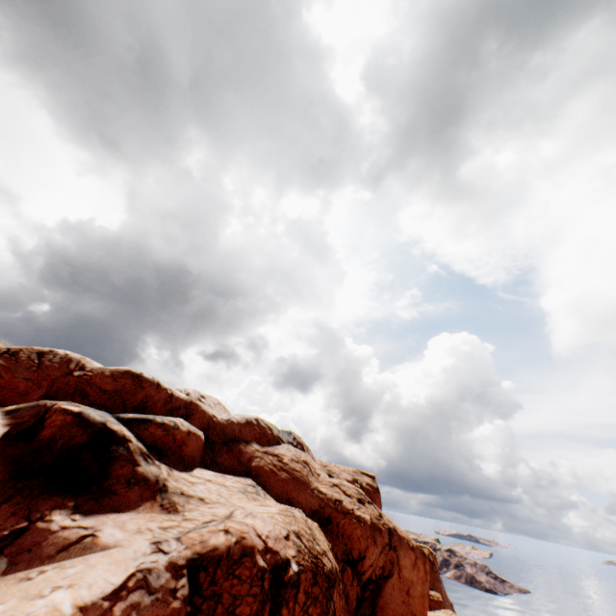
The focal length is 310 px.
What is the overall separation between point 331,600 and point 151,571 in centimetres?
949

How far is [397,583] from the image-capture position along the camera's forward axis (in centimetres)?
2834

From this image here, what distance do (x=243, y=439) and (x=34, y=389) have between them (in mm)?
17308

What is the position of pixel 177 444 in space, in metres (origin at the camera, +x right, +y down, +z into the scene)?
(-9.88, 10.32, 23.34)

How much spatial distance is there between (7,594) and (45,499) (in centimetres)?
482

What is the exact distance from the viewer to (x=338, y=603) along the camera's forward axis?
17.1 m

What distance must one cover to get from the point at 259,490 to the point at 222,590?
1228cm

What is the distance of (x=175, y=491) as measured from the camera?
60.1ft

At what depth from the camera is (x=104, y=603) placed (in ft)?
33.8

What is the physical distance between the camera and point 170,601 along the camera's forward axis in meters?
11.6

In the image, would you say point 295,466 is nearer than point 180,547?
No

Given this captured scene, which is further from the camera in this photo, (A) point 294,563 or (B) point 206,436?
(B) point 206,436

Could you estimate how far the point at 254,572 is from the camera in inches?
538

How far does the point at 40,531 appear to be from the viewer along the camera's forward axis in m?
13.4

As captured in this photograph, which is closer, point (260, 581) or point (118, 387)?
point (260, 581)

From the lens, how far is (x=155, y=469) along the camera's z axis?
18969mm

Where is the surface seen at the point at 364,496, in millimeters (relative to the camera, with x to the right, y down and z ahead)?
(5924, 19798, 32406)

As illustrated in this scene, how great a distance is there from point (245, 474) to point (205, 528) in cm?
1150

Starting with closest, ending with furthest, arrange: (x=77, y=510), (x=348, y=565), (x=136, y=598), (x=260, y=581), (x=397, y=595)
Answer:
(x=136, y=598), (x=260, y=581), (x=77, y=510), (x=348, y=565), (x=397, y=595)

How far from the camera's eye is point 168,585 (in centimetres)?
1205

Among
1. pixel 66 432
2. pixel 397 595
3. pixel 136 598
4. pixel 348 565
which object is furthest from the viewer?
pixel 397 595

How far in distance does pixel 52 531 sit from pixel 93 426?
6.27 m

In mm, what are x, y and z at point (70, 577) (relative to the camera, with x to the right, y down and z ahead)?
(-8696, 9896, 11289)
